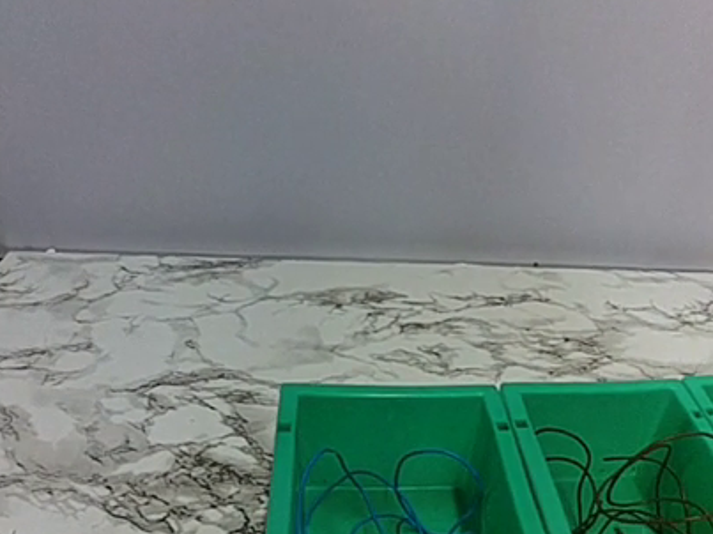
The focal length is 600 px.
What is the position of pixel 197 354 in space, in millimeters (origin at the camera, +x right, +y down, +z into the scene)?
(-128, 69, 465)

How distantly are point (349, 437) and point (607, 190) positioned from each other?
445 millimetres

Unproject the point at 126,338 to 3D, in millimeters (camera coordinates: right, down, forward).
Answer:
(-195, 60, 478)

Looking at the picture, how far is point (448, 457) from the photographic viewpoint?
327 mm

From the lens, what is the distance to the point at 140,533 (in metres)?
0.311

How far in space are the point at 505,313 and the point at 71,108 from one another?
0.481m

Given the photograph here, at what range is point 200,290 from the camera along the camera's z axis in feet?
1.806

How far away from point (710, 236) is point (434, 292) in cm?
37.3

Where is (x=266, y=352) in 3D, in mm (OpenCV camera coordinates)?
(-73, 68, 473)

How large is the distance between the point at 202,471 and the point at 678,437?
11.62 inches

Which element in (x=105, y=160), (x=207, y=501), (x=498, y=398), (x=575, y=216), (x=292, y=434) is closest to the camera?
(x=292, y=434)

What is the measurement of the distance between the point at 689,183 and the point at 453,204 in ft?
0.927

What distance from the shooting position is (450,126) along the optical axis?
0.580 m

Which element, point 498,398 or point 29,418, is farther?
point 29,418

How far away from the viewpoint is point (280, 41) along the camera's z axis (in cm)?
53.7

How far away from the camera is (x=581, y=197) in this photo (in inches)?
24.36

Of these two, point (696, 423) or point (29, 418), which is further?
point (29, 418)

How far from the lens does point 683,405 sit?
30.9 centimetres

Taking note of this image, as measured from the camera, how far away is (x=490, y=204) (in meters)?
0.622

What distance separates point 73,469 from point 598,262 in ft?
1.913

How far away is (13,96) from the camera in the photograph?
55.1 cm

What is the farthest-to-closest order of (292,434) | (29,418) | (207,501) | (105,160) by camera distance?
(105,160), (29,418), (207,501), (292,434)

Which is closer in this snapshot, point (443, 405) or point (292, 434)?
point (292, 434)
